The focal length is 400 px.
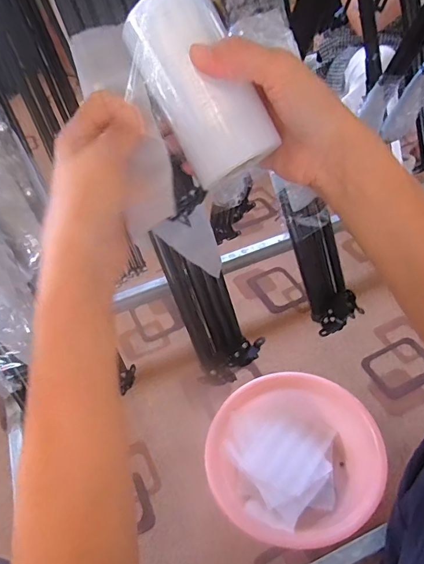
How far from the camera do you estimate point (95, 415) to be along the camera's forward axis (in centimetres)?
23.2

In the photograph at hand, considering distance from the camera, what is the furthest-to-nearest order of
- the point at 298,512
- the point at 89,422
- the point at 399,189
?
the point at 298,512
the point at 399,189
the point at 89,422

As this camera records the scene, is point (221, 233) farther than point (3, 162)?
Yes

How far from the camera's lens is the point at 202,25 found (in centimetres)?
25.7

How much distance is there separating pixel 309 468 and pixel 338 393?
0.584 ft

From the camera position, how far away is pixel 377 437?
0.78m

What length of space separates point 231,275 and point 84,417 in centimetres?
111.0

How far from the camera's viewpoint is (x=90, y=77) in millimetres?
277

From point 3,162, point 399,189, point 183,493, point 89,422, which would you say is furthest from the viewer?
point 183,493

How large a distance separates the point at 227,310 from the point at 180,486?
68.1 centimetres

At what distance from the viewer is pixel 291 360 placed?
109.8 centimetres

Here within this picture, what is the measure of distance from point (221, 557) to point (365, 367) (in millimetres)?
575

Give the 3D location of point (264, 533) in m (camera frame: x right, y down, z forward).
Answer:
(0.098, 0.471, 0.689)

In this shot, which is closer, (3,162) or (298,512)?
(3,162)

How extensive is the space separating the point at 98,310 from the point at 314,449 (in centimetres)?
77.2

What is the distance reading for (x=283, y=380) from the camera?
2.903 ft

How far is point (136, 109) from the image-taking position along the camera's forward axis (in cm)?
25.9

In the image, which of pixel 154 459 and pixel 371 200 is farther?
pixel 154 459

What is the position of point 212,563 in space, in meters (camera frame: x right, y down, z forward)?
(-0.001, 0.580, 0.752)

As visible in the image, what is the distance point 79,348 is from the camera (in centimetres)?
22.5

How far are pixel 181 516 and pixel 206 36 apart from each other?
2.862ft

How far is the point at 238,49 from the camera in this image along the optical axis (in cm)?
23.5

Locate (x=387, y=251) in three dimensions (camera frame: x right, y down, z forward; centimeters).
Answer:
(11.8, -1.9, 26.8)
